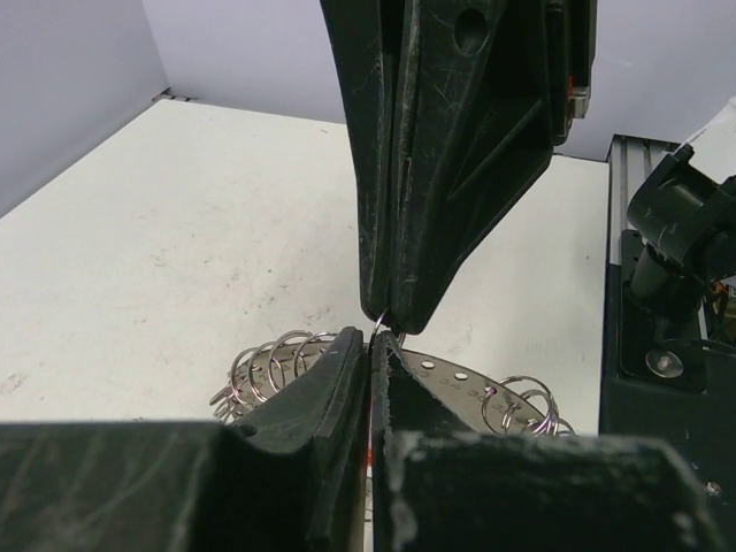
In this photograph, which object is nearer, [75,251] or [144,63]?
[75,251]

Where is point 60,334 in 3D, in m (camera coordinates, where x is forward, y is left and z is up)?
(0.489, 0.297, -0.056)

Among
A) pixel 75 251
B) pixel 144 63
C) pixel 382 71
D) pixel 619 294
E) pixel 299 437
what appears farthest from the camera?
pixel 144 63

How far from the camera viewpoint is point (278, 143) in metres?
0.718

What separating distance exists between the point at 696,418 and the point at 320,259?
37.6 centimetres

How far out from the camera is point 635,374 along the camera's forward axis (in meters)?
0.412

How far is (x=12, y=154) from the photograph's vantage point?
0.665 meters

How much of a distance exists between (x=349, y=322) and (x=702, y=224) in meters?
0.304

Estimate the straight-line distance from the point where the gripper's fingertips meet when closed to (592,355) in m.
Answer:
0.354

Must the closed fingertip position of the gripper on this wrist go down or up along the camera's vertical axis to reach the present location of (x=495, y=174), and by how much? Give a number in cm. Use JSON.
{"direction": "up", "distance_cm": 5.0}

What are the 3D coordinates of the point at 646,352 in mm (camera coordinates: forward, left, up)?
(427, -246, -67)

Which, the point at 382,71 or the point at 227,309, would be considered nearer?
the point at 382,71

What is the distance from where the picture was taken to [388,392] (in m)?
0.093

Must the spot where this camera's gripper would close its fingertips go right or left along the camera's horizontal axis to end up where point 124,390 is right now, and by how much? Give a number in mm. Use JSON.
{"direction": "left", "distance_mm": 212}

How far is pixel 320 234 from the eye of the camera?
0.574m

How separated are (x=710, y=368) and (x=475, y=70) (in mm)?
425

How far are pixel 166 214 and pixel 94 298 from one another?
0.462 feet

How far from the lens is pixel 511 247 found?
540 millimetres

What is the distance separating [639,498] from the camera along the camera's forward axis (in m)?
0.029

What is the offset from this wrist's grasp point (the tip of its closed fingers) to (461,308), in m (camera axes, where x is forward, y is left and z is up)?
(0.334, -0.091, -0.013)

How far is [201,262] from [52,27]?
1.353ft

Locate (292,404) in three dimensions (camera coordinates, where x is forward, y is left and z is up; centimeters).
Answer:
(8.8, 1.3, -2.3)

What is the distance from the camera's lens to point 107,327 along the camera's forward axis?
491 mm

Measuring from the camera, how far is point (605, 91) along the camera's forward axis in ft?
2.126

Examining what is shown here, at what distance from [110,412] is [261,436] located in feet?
1.371

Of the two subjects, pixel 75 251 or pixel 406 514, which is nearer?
pixel 406 514

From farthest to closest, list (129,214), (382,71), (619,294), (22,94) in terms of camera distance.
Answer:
1. (22,94)
2. (129,214)
3. (619,294)
4. (382,71)
